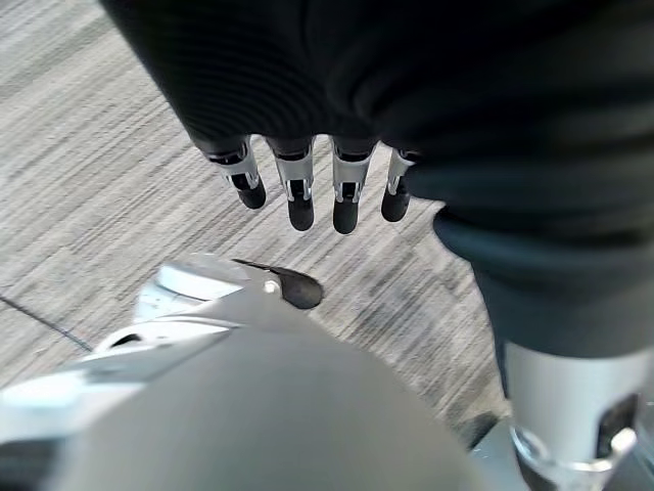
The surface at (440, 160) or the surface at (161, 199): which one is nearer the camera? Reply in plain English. Should be the surface at (440, 160).
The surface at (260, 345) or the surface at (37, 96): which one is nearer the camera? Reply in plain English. Should be the surface at (260, 345).
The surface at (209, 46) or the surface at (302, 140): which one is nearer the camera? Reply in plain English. Should be the surface at (209, 46).
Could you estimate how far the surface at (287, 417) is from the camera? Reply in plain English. Roughly 4.4 inches from the viewpoint.
